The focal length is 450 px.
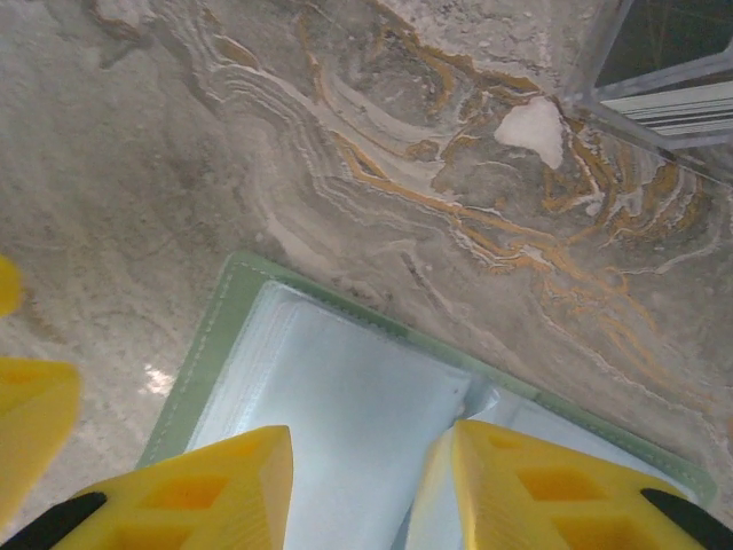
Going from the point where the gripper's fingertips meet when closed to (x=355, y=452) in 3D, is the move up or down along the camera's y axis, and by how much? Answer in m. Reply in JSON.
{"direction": "down", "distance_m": 0.018}

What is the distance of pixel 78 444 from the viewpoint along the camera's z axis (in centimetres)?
14.6

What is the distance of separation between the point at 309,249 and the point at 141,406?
0.075 metres

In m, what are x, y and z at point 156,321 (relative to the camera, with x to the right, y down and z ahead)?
(-0.068, 0.015, 0.143)

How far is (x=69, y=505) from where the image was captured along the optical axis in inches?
2.44

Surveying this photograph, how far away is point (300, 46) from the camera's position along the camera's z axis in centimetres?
13.6

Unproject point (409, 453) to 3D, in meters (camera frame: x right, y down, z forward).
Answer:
(0.013, 0.054, 0.135)

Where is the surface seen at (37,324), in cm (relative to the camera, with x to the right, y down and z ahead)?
(-10.8, 1.6, 14.5)

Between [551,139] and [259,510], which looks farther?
[551,139]

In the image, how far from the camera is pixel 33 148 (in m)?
0.142

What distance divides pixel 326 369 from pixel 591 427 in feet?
0.274

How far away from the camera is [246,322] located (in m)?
0.141

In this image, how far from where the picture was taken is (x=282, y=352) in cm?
14.0

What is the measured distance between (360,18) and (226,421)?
5.19 inches

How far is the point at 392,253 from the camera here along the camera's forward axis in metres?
0.138

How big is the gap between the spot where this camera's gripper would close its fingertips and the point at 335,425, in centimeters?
4.7

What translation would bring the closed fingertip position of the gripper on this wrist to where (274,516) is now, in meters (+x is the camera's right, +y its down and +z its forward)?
(-0.018, 0.008, -0.014)

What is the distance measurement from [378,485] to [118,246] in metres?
0.111

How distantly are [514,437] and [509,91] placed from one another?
0.101 m

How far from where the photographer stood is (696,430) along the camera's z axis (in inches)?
5.32

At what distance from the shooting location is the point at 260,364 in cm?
14.1

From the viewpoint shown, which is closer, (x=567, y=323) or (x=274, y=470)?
(x=274, y=470)

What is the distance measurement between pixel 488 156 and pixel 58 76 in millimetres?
137

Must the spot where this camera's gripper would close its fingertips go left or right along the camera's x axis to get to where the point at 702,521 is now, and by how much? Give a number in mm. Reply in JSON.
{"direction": "right", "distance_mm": 41}

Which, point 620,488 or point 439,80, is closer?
point 620,488
